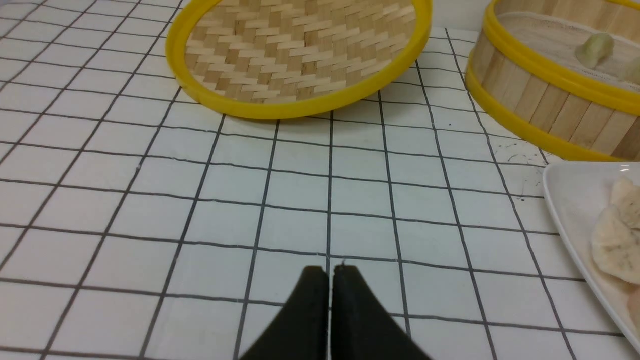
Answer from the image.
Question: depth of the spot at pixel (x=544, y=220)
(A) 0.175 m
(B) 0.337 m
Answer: B

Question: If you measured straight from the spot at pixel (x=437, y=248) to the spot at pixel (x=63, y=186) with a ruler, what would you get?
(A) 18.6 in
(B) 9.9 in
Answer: B

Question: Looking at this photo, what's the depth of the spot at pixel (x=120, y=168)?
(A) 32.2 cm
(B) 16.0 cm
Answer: A

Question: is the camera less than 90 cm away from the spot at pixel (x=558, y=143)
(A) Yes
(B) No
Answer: A

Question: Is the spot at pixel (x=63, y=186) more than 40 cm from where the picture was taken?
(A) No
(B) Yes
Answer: A

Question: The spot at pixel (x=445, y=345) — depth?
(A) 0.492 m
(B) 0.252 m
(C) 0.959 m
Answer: B

